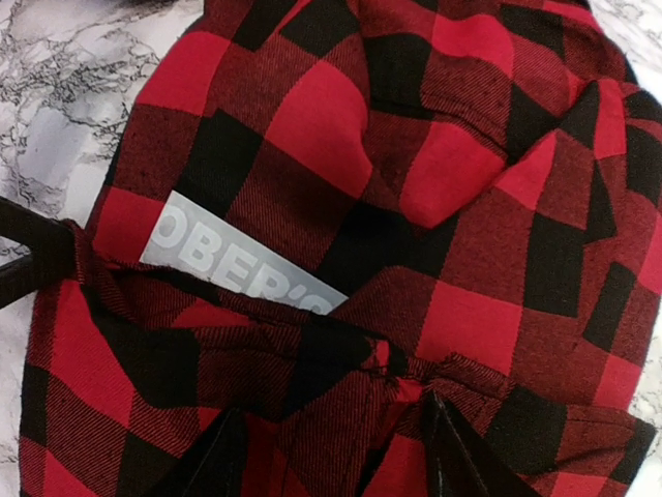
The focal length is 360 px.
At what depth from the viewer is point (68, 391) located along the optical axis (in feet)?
0.328

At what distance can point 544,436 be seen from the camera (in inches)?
3.89

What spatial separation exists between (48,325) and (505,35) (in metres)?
0.227

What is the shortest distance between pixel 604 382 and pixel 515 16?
0.621 feet

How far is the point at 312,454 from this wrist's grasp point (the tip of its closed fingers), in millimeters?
11

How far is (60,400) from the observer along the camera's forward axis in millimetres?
100

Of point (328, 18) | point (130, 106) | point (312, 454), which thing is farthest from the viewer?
point (130, 106)

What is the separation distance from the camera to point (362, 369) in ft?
0.331

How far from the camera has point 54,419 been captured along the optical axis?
99mm

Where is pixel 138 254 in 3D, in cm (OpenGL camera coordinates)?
(-7.2, -0.3, -12.7)

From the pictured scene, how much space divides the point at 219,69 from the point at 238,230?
0.068 m

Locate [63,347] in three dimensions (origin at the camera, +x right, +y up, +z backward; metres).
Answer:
(-0.094, -0.037, -0.102)

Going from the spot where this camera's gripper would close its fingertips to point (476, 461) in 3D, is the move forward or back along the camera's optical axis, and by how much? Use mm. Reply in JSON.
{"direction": "back", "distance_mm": 32}

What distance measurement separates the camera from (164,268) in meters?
0.123

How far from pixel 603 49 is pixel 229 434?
0.236 m

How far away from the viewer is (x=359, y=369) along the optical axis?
0.101 meters

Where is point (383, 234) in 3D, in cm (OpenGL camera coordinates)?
(2.1, 0.4, -12.2)

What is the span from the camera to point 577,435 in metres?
0.099

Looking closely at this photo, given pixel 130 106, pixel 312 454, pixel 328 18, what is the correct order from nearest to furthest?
pixel 312 454
pixel 328 18
pixel 130 106

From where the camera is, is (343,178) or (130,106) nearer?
(343,178)

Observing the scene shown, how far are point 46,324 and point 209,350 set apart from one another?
67mm

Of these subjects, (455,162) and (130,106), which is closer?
(455,162)

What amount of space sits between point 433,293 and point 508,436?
59mm

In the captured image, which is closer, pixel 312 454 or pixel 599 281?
pixel 312 454

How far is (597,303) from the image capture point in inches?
4.72

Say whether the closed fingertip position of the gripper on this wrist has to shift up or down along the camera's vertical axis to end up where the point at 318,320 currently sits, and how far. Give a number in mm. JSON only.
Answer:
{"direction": "up", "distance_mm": 28}

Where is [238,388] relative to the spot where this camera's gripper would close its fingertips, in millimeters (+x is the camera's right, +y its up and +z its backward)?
(-28, 7, -11)
